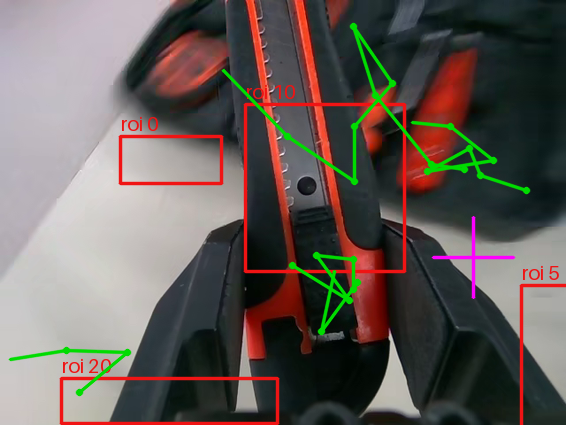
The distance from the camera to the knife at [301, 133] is 10 cm.
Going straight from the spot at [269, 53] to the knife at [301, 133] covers 3 cm.
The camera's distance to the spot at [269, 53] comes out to 10 cm.
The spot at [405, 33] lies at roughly 23 cm from the camera.
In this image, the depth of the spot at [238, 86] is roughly 10 cm.
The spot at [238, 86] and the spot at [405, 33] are 18 cm apart.
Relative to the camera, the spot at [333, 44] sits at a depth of 10 cm.
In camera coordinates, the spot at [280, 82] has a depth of 10 cm.
